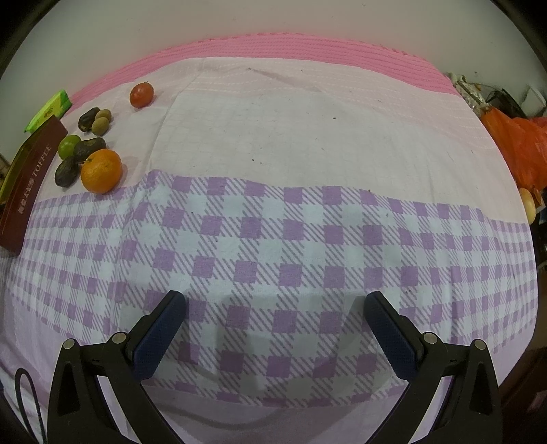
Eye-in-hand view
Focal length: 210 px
A straight line from the surface at 298,265 to the surface at 353,197 would be 6.0 centimeters long.
The Euclidean distance from the surface at 208,304 to the surface at 158,243 measures 4.8 centimeters.
The range from the camera to the surface at 158,243 is 11.6 centimeters.
